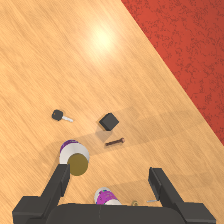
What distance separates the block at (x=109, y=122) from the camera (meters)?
0.353 meters

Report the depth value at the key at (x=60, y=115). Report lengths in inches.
13.4 inches

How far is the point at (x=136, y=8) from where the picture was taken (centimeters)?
139.0 centimeters

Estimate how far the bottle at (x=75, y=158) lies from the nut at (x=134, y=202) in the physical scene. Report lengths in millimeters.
278 millimeters

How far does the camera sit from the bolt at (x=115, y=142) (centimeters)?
37.9 centimeters

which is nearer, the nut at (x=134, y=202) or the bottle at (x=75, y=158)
The bottle

